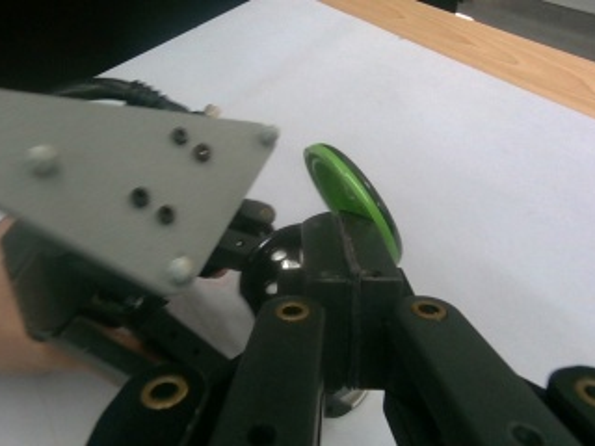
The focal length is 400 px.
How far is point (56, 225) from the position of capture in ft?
0.259

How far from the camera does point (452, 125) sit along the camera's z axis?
0.979 ft

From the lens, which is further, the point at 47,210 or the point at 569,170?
the point at 569,170

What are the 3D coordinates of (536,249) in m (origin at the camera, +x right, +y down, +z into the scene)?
(0.136, 0.015, 0.229)

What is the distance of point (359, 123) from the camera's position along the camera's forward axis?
12.44 inches

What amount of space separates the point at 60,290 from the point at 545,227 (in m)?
0.247

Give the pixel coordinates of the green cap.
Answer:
(356, 196)

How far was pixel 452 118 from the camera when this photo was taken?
0.304 m

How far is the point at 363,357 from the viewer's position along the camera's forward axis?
79 mm

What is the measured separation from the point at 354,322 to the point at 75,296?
0.289ft

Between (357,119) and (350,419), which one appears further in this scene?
(357,119)

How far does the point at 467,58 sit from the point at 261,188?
24.0 cm

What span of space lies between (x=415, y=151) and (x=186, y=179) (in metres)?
0.225

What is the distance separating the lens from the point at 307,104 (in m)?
0.339

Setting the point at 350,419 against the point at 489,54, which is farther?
the point at 489,54

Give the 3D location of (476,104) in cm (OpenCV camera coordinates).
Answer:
(13.7, -9.0, 30.8)

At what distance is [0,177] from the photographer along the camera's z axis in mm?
76

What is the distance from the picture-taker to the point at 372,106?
325 millimetres
